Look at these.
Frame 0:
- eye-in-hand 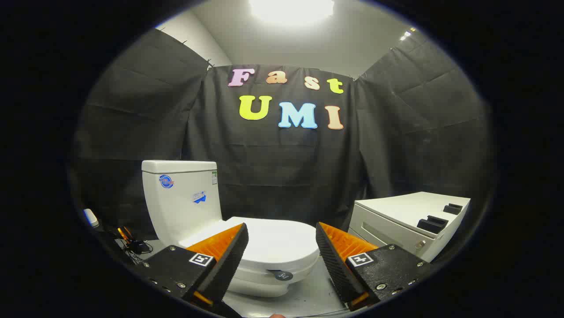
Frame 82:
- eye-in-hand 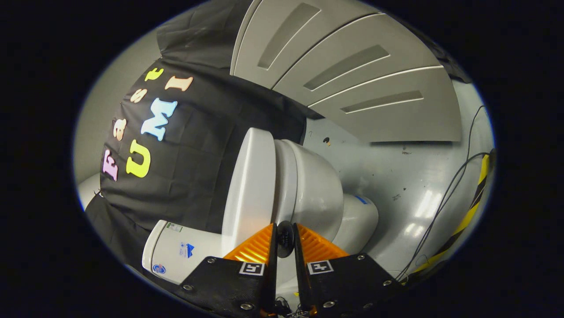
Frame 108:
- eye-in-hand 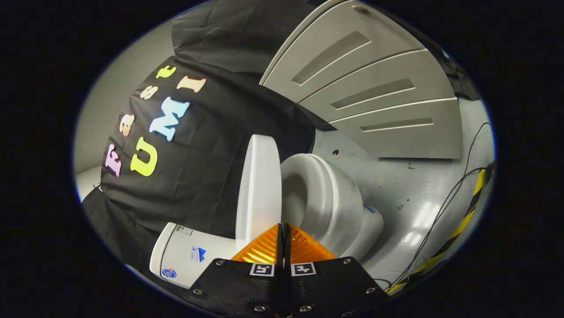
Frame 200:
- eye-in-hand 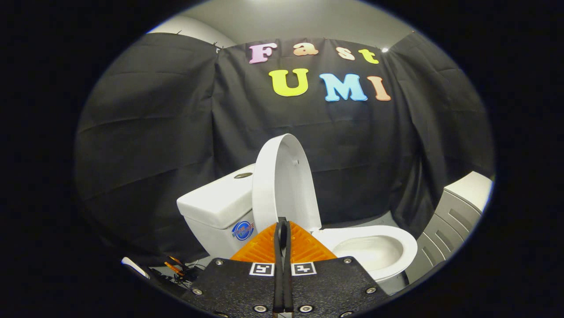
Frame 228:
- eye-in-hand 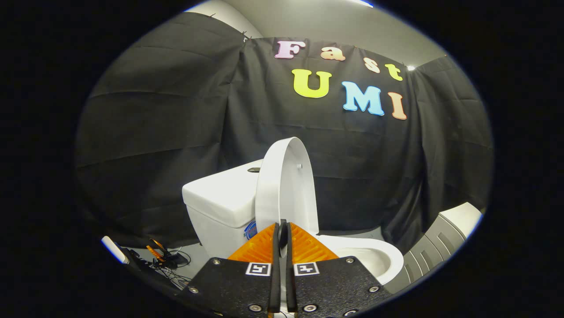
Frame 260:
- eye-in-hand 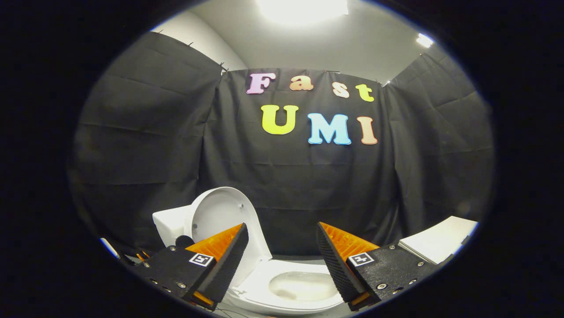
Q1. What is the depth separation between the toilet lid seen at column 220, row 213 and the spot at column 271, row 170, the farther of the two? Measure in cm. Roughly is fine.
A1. 71 centimetres

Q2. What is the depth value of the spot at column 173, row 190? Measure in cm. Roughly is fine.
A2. 81 centimetres

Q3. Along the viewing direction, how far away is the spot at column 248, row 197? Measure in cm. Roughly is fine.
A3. 107 centimetres

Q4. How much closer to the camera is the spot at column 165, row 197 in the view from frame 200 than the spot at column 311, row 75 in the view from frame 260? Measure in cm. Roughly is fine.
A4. 69 centimetres

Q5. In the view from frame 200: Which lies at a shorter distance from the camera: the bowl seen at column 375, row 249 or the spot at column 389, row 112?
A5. the bowl seen at column 375, row 249

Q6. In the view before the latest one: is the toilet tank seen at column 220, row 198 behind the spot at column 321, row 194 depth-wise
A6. no

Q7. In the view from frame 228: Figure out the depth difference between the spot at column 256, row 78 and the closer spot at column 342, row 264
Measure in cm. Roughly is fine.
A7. 91 centimetres

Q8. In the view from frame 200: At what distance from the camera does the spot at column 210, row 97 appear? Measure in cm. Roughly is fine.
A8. 98 centimetres

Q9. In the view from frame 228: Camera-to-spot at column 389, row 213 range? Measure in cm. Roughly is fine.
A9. 99 centimetres

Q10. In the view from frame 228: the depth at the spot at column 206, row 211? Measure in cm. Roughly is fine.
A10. 17 centimetres

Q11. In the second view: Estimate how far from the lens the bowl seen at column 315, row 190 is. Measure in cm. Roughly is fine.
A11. 18 centimetres

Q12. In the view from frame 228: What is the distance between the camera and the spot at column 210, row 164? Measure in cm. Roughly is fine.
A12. 94 centimetres

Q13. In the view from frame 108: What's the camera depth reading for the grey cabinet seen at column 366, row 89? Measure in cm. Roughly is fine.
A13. 20 centimetres

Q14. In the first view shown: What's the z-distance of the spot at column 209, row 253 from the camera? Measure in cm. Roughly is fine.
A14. 8 centimetres

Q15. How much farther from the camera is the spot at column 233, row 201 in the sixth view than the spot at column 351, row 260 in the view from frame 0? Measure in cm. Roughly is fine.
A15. 40 centimetres

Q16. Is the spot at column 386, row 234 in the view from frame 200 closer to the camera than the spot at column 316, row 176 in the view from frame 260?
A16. yes

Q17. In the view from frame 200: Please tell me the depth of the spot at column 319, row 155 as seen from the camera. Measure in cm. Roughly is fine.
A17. 102 centimetres

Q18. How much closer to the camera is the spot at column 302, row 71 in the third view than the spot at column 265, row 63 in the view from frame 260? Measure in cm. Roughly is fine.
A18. 212 centimetres

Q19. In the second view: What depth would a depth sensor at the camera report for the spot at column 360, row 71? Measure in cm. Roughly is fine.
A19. 17 centimetres

